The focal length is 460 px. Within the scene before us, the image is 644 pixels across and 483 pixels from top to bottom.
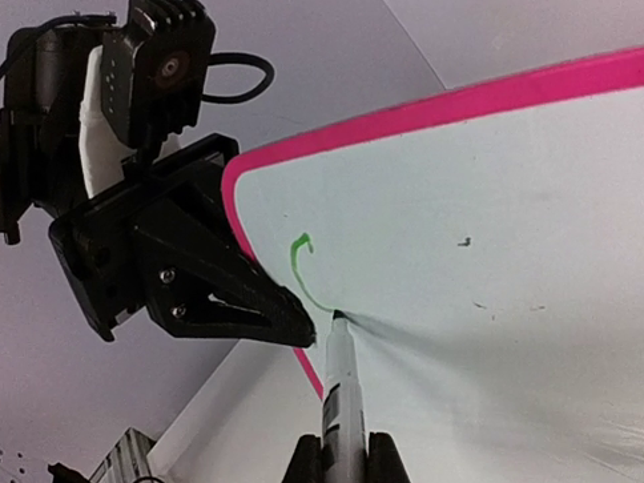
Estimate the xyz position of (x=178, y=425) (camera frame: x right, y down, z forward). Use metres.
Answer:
(-0.203, 0.260, 0.594)

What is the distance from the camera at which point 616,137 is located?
59mm

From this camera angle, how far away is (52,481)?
37.7cm

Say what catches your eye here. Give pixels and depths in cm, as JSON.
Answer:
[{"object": "marker", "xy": [338, 386], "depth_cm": 11.1}, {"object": "green stroke", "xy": [296, 250], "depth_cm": 14.5}]

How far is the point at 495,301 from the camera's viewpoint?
0.097 metres

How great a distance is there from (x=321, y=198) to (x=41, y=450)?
2.203 feet

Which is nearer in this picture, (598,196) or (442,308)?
(598,196)

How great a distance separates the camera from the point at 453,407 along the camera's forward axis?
0.130 metres

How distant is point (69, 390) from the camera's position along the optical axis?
553 millimetres

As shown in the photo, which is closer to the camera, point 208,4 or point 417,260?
point 417,260

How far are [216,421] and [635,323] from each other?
55.5cm

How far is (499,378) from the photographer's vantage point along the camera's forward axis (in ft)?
0.356

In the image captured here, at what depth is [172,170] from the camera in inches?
8.03

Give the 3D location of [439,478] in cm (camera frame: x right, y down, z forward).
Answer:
(4.5, 9.3, 16.0)

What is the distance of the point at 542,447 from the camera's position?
11.0 centimetres

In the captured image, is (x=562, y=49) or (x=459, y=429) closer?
(x=459, y=429)

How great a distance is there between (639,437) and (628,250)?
0.171 feet

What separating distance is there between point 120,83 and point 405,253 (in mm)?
108
